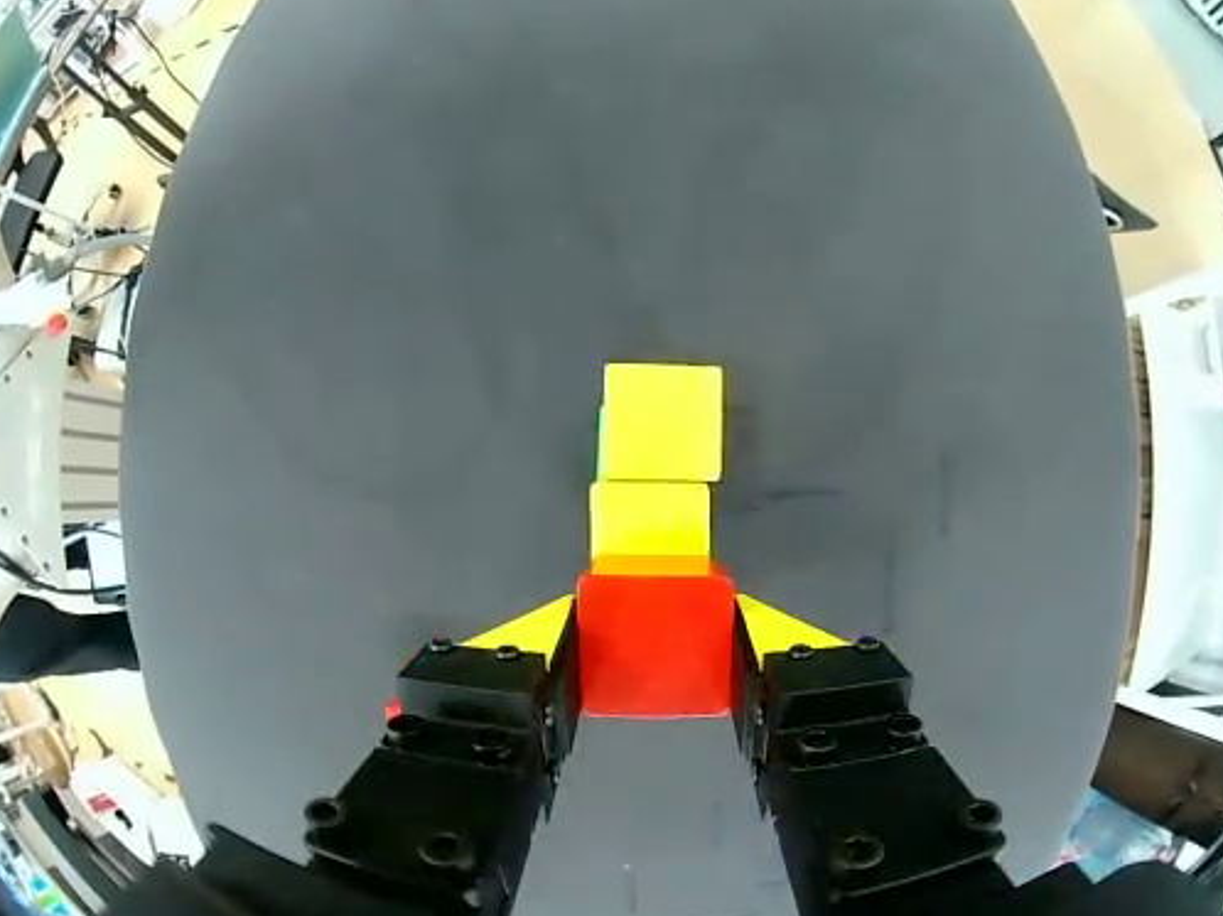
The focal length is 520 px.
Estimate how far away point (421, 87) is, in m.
0.226
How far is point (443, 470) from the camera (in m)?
0.208
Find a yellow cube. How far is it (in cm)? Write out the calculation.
Location: (661, 421)
Endpoints: (601, 421), (724, 424)
Apparent size = √((724 - 601)² + (424 - 421)²) = 123 px
Physical size ≈ 3.1 cm
Distance = focal length × physical size / apparent size = 520 × 3.1 / 123 = 13.1 cm
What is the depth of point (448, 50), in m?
0.230
